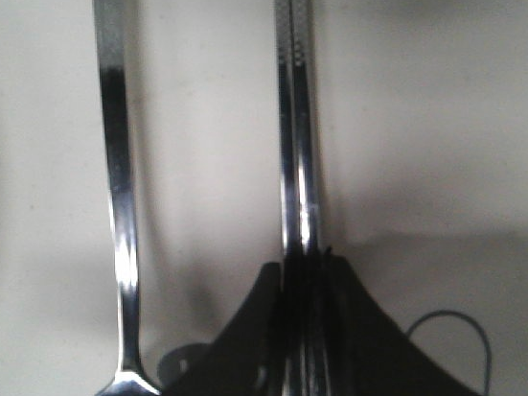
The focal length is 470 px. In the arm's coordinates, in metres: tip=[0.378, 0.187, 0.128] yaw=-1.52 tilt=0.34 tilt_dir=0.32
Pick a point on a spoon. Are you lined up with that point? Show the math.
Spoon: pixel (130, 388)
Where the gripper would land: (310, 289)
Gap right in the picture ~ -0.045 m
Gap up in the picture ~ -0.023 m
Picture right, in the arm's axes = (cos(yaw), sin(yaw)) = (cos(-1.52), sin(-1.52)) = (0.051, -0.999)
Picture up, in the arm's axes = (-sin(yaw), cos(yaw)) = (0.999, 0.051)
Move = gap right * picture right + gap up * picture up = -0.045 * (0.051, -0.999) + (-0.023) * (0.999, 0.051) = (-0.025, 0.044) m
New position = tip + move = (0.378, 0.187) + (-0.025, 0.044) = (0.353, 0.231) m
Distance to move = sqrt((-0.025)**2 + 0.044**2) = 0.051 m
Lined up (within 0.02 m)? 0.051 >= 0.02, so no
